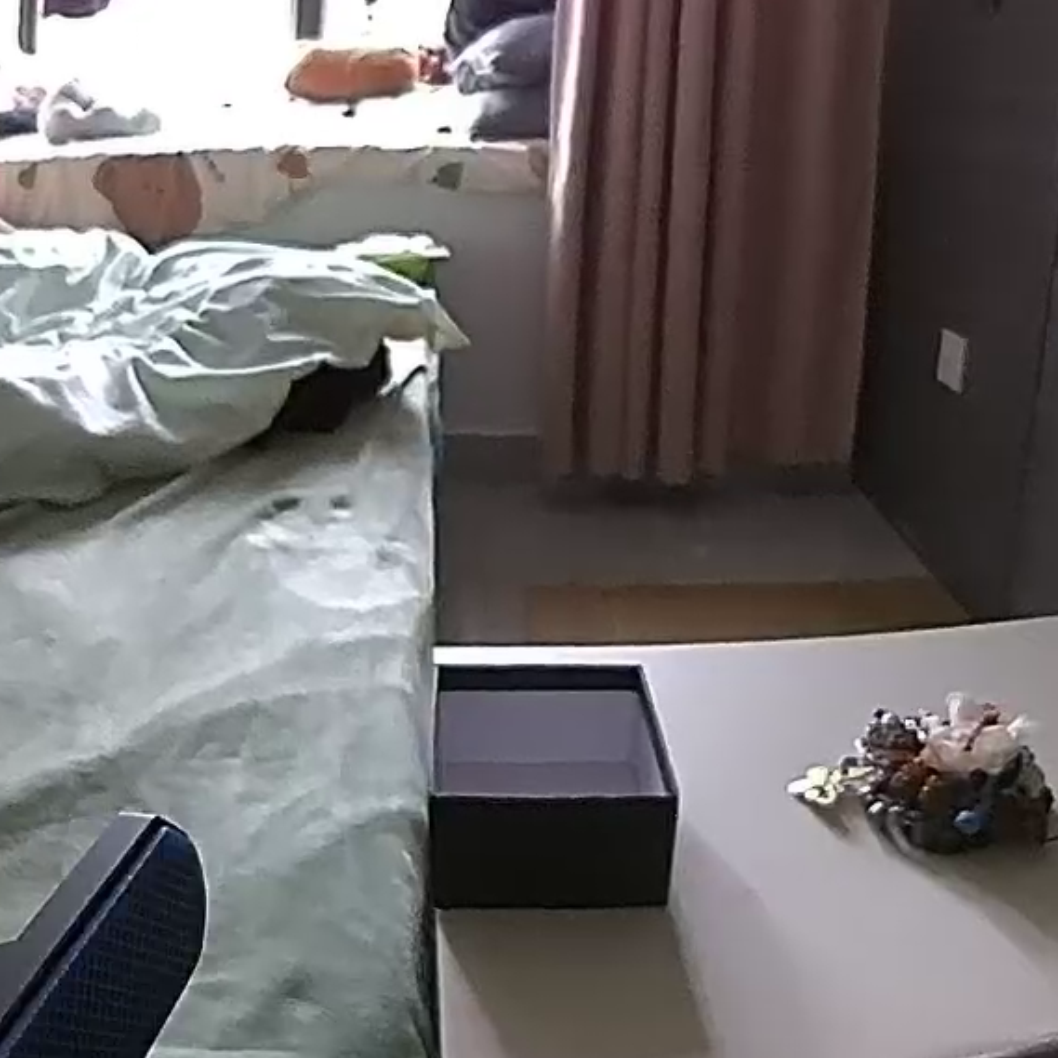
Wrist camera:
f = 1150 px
Input: To get the jewelry centred in the shot as soon as possible, should the camera turn right or left?
Output: Right
Input: Which way must the camera pan, left or right, for the jewelry to arrive at the middle of the frame?
Output: Right
